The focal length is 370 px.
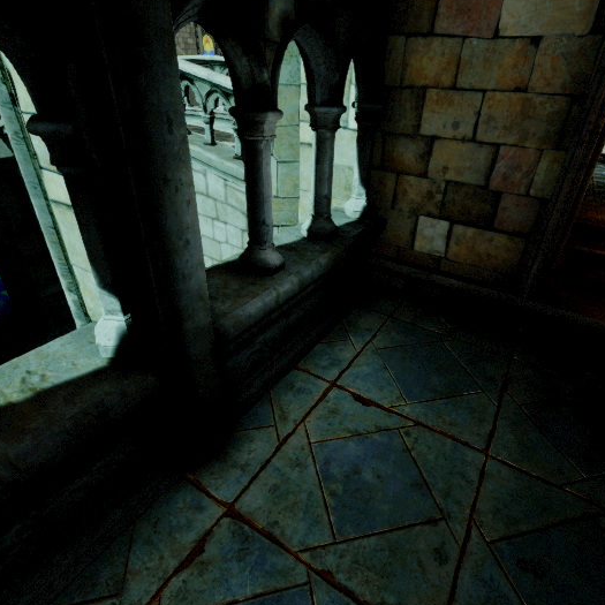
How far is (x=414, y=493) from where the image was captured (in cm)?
252

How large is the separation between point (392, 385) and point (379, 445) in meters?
0.69

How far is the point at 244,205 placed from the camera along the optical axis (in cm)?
636

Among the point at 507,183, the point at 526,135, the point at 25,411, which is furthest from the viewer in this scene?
the point at 507,183

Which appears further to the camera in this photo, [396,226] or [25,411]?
[396,226]

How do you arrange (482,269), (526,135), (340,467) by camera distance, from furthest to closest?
(482,269) > (526,135) > (340,467)

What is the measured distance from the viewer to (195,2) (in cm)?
193

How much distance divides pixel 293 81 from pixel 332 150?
172 centimetres

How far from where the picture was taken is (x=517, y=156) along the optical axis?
3.59 meters

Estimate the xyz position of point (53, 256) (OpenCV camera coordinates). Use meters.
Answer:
(-1.49, -0.28, 2.32)

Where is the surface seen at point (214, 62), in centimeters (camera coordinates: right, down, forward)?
(-216, -600, 927)

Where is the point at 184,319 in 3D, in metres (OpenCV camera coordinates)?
(-0.67, 0.10, 2.17)

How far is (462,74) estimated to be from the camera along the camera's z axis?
140 inches

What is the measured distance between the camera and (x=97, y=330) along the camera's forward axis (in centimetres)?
230

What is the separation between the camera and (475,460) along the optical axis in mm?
2738

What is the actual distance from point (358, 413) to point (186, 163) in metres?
2.33

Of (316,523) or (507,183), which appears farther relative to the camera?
(507,183)

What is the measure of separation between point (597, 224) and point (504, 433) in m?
3.19

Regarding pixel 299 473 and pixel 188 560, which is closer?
pixel 188 560

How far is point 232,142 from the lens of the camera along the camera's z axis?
26.1 ft

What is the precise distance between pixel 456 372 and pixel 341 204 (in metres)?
2.67

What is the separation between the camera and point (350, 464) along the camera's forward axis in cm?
272

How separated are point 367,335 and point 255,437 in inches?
67.3
